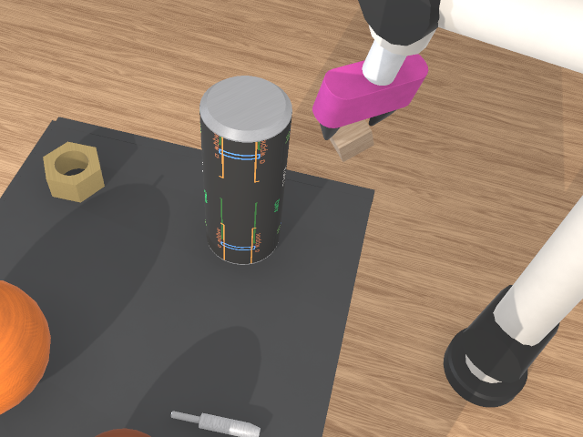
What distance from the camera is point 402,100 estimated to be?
2.761ft

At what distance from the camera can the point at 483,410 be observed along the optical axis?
3.171 feet

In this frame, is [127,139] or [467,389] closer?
[127,139]

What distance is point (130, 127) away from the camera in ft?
4.117

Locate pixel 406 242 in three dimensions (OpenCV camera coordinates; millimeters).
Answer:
(203, 43, 1140)

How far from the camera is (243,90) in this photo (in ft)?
1.224

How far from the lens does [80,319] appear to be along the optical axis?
42.6cm

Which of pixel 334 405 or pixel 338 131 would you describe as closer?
pixel 338 131

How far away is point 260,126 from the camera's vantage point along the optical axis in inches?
14.06

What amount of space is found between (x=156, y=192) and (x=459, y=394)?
66.1cm

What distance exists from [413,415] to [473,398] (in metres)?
0.093

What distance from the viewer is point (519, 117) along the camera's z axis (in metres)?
1.354

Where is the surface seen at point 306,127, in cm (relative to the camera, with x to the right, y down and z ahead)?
(3.0, -18.1, 129.0)

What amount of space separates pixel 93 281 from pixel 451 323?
73.5 centimetres

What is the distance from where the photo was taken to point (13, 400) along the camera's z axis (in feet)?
1.168

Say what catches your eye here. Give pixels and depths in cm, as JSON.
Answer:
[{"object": "plug", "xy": [220, 424], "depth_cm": 38.3}, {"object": "nut", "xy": [69, 162], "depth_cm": 49.4}, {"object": "can", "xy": [244, 166], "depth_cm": 37.1}]

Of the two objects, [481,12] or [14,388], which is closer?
[14,388]

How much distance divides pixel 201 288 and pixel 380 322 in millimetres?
640
